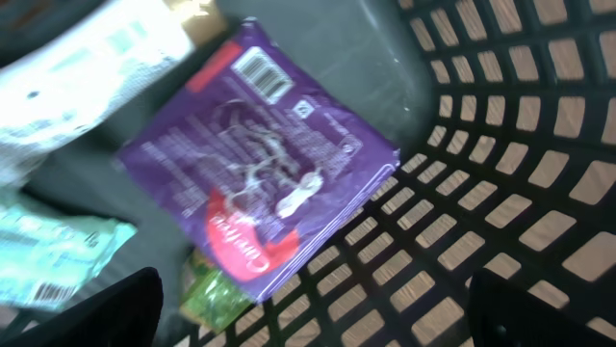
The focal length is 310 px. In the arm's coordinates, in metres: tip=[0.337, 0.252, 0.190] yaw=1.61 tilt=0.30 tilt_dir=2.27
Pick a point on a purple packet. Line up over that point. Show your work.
Purple packet: at (260, 183)
Where the gripper would land: (272, 196)
Offset right in the image ≈ -0.006 m
Offset up in the image ≈ 0.006 m
Image right, in the arm's axes = (cos(yaw), sin(yaw)) = (cos(1.61), sin(1.61)) = (-0.039, 0.999)
Image up, in the arm's axes = (-sin(yaw), cos(yaw)) = (-0.999, -0.039)
Move = offset right × image right + offset up × image up = -0.006 × (-0.039, 0.999) + 0.006 × (-0.999, -0.039) = (-0.006, -0.006) m
Target = tip + move = (0.337, 0.252) + (-0.006, -0.006) = (0.331, 0.246) m
Length of the move = √((-0.006)² + (-0.006)²) = 0.008 m
Lined up to begin with (within 0.02 m)? 0.008 < 0.02, so yes
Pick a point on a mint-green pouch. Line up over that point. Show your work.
Mint-green pouch: at (48, 255)
Where the gripper would land: (272, 196)
Offset right in the image ≈ -0.145 m
Offset up in the image ≈ -0.050 m
Image right, in the arm's axes = (cos(yaw), sin(yaw)) = (cos(1.61), sin(1.61)) = (-0.039, 0.999)
Image up, in the arm's axes = (-sin(yaw), cos(yaw)) = (-0.999, -0.039)
Move = offset right × image right + offset up × image up = -0.145 × (-0.039, 0.999) + (-0.050) × (-0.999, -0.039) = (0.056, -0.143) m
Target = tip + move = (0.337, 0.252) + (0.056, -0.143) = (0.393, 0.109) m
Length of the move = √(0.056² + (-0.143)²) = 0.154 m
Lined up to begin with (within 0.02 m)? 0.154 ≥ 0.02, so no
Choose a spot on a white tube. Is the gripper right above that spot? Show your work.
White tube: at (78, 66)
Where the gripper would land: (272, 196)
Offset right in the image ≈ -0.100 m
Offset up in the image ≈ 0.069 m
Image right, in the arm's axes = (cos(yaw), sin(yaw)) = (cos(1.61), sin(1.61)) = (-0.039, 0.999)
Image up, in the arm's axes = (-sin(yaw), cos(yaw)) = (-0.999, -0.039)
Move = offset right × image right + offset up × image up = -0.100 × (-0.039, 0.999) + 0.069 × (-0.999, -0.039) = (-0.065, -0.103) m
Target = tip + move = (0.337, 0.252) + (-0.065, -0.103) = (0.272, 0.149) m
Length of the move = √((-0.065)² + (-0.103)²) = 0.122 m
Lined up (within 0.02 m)? 0.122 ≥ 0.02, so no
